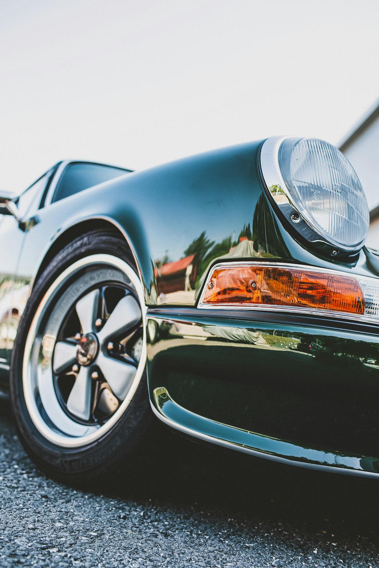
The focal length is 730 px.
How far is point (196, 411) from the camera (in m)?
1.386
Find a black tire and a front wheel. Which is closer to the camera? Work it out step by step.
Black tire: pixel (126, 422), depth: about 146.9 cm
Front wheel: pixel (82, 361), depth: about 165.1 cm
Comparison: 146.9 < 165.1
Closer: black tire
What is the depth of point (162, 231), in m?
1.484
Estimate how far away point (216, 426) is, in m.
1.358
